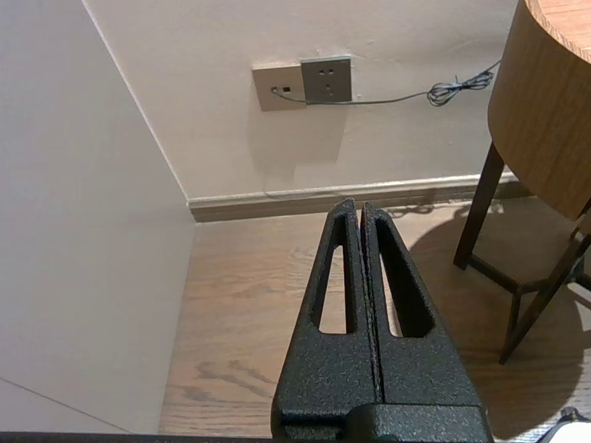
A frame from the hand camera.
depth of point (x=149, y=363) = 69.4 centimeters.
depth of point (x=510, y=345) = 63.8 centimeters.
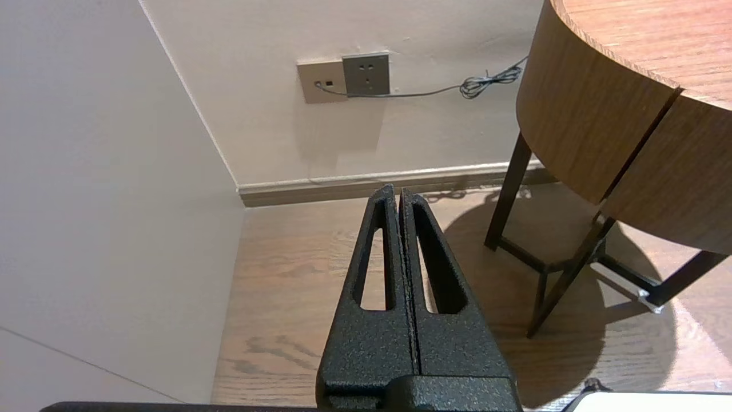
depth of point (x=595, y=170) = 39.0 centimeters.
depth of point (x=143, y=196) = 54.8 centimeters.
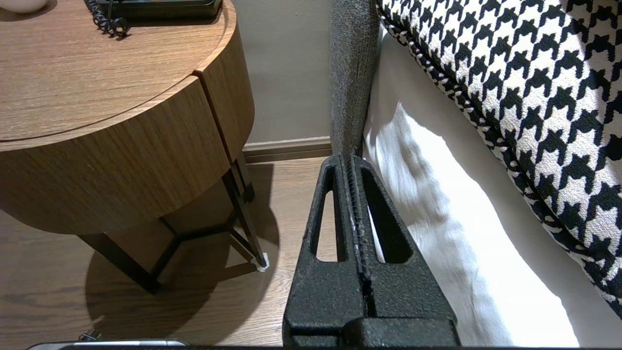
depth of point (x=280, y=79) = 84.6 centimeters.
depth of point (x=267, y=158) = 107.1 centimeters.
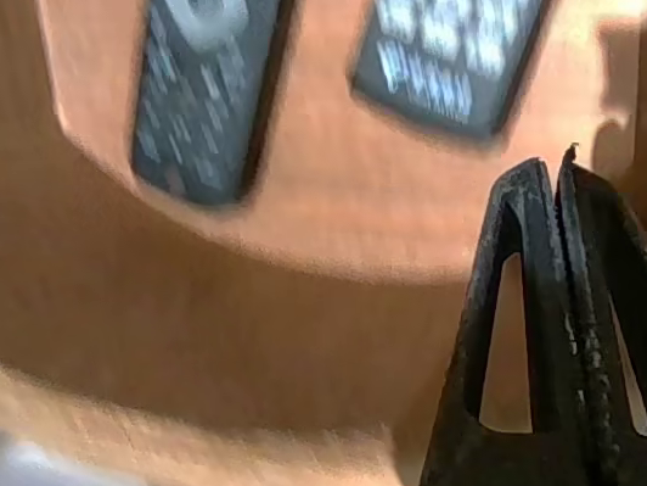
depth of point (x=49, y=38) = 31.7 centimeters.
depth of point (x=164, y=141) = 28.8 centimeters.
